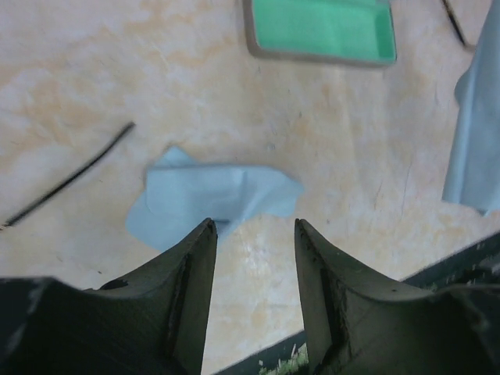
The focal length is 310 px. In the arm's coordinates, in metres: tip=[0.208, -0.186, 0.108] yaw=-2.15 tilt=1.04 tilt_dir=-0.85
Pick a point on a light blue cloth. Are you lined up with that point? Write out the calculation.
Light blue cloth: at (188, 191)
Going straight down, the gripper lands at: (206, 224)
Error right in the image ≈ -0.015 m
Error up in the image ≈ 0.025 m
Image right, in the arm's axes = (cos(yaw), sin(yaw)) = (cos(-2.15), sin(-2.15)) = (-0.547, -0.837)
Image up, in the arm's axes = (-sin(yaw), cos(yaw)) = (0.837, -0.547)
Move = error right × image right + error up × image up = -0.015 × (-0.547, -0.837) + 0.025 × (0.837, -0.547) = (0.029, -0.001) m
Target = tip + move = (0.208, -0.186) + (0.029, -0.001) = (0.237, -0.187) m
Length of the move = √(0.029² + (-0.001)²) = 0.029 m
Lined up (within 0.02 m)? 0.029 ≥ 0.02, so no
